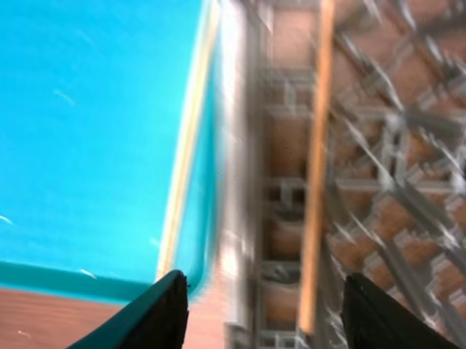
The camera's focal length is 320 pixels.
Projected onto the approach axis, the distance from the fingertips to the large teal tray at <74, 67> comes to 0.172m.
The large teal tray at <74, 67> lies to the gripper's left.
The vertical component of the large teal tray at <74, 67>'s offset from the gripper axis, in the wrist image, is 0.046m up.
